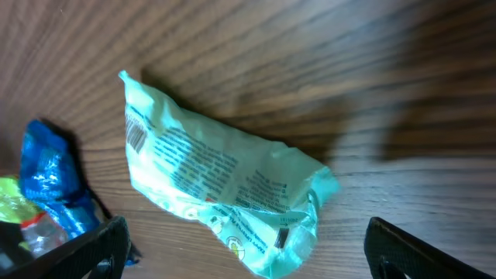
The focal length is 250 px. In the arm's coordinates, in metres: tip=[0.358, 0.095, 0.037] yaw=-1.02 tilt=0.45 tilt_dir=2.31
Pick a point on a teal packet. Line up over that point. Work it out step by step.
Teal packet: pixel (226, 177)
Going straight down, the gripper lands at: (261, 203)
Error right in the image ≈ -0.019 m
Error up in the image ≈ 0.006 m
Image right, in the arm's axes = (cos(yaw), sin(yaw)) = (cos(-1.02), sin(-1.02)) = (0.523, -0.852)
Image up, in the arm's axes = (-sin(yaw), cos(yaw)) = (0.852, 0.523)
Move = error right × image right + error up × image up = -0.019 × (0.523, -0.852) + 0.006 × (0.852, 0.523) = (-0.005, 0.019) m
New position = tip + move = (0.358, 0.095) + (-0.005, 0.019) = (0.353, 0.114) m
Length of the move = √((-0.005)² + 0.019²) = 0.01965 m
Lined up before moving (within 0.02 m)? 0.01965 < 0.02, so yes
